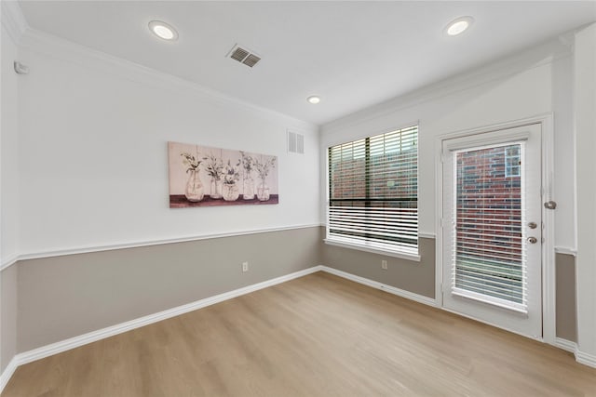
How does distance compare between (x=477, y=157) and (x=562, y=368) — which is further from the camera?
(x=477, y=157)

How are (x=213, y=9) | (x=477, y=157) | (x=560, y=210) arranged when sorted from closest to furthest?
(x=213, y=9) → (x=560, y=210) → (x=477, y=157)

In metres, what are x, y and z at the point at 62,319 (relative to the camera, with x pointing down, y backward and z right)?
(1.05, -1.96, -2.05)

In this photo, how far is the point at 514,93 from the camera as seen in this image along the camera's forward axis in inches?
85.8

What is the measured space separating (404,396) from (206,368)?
1445 mm

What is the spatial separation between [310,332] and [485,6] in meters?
3.05

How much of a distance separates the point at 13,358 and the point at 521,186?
4.55m

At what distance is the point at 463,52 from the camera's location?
2.12 metres

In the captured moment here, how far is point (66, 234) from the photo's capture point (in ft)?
6.49

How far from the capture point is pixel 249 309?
106 inches

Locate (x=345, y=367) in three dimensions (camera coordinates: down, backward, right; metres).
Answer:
(1.32, -1.75, 0.37)

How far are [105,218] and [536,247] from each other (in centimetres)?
406

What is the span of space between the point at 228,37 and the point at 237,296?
9.58ft

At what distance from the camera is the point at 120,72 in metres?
2.22

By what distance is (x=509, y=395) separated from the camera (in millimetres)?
1490

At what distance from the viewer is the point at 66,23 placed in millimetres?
1758

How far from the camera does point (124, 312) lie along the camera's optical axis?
2.24 m

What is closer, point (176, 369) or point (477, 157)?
point (176, 369)

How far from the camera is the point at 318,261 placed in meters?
4.16

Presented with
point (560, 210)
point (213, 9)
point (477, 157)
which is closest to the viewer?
point (213, 9)

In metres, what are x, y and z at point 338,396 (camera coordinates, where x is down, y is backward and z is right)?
(1.31, -1.49, 0.27)

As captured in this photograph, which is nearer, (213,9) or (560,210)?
(213,9)

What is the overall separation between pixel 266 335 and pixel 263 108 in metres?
2.90
